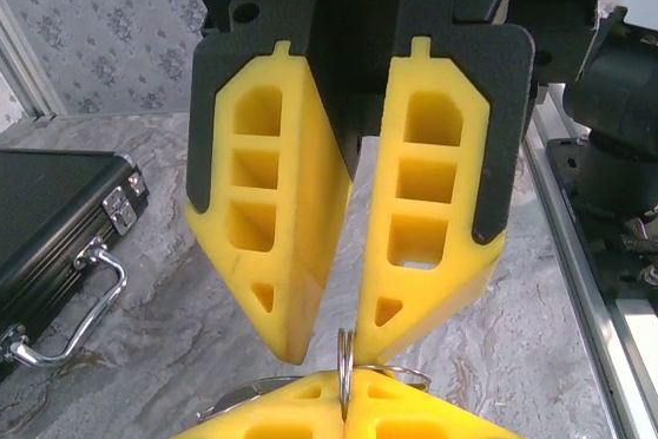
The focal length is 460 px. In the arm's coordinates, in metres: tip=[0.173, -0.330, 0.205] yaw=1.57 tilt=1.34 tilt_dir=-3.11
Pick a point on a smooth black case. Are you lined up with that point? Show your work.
Smooth black case: at (22, 213)
Going straight down, the gripper lands: below the image
Error right in the image ~ -0.280 m
Error up in the image ~ 0.251 m
Image right, in the arm's axes = (cos(yaw), sin(yaw)) = (cos(1.57), sin(1.57)) = (0.001, 1.000)
Image up, in the arm's axes = (-sin(yaw), cos(yaw)) = (-1.000, 0.001)
Move = error right * image right + error up * image up = -0.280 * (0.001, 1.000) + 0.251 * (-1.000, 0.001) = (-0.251, -0.280) m
New position = tip + move = (0.173, -0.330) + (-0.251, -0.280) = (-0.078, -0.610) m
Length of the move = sqrt((-0.251)**2 + (-0.280)**2) = 0.376 m
Lined up (within 0.02 m)? 0.376 >= 0.02, so no
